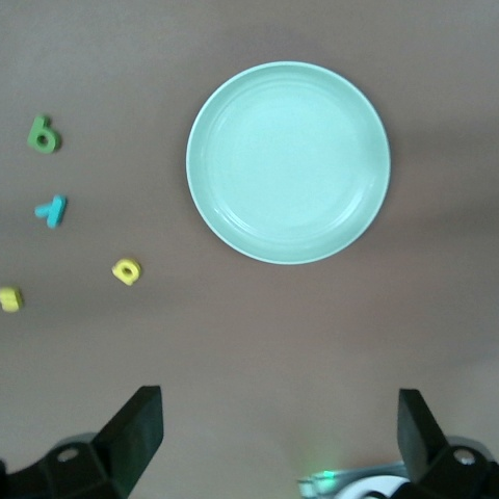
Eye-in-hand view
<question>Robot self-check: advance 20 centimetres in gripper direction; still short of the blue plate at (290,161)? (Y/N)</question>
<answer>Y</answer>
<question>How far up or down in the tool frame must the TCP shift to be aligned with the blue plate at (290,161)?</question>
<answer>up: 12.1 centimetres</answer>
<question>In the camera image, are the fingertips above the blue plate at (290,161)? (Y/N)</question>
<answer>N</answer>
